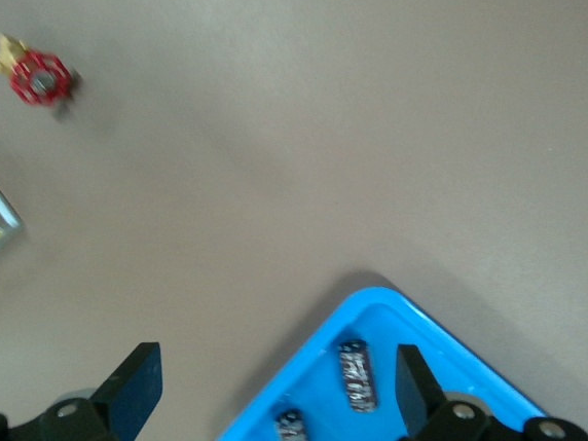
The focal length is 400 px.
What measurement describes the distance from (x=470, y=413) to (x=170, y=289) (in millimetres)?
360

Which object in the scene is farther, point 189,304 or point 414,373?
point 189,304

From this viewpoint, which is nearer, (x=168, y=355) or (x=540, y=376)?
(x=540, y=376)

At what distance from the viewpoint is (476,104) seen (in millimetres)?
350

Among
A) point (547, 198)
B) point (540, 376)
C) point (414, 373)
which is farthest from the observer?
point (540, 376)

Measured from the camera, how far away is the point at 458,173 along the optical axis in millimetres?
360

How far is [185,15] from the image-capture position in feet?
1.23

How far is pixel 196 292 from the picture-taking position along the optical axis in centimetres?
41.3

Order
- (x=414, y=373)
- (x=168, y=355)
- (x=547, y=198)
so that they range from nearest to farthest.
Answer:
(x=414, y=373) → (x=547, y=198) → (x=168, y=355)

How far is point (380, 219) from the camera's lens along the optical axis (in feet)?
1.23

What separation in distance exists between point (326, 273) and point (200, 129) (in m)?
0.19

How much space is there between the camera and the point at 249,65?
374 millimetres

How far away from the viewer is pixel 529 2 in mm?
333

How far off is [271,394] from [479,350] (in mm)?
204

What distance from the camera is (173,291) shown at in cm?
41.6

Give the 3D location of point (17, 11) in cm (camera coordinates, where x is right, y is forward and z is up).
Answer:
(-27.5, 39.8, 20.8)

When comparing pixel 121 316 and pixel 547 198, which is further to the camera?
pixel 121 316

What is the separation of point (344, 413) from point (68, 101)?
423 millimetres

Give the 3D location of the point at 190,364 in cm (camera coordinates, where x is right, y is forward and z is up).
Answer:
(-10.9, 42.5, -15.2)

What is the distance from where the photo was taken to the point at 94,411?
0.11m

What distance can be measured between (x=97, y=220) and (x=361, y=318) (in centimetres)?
28.8

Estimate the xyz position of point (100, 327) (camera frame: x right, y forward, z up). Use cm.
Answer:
(-20.9, 43.3, -11.5)

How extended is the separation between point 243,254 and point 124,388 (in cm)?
27.9
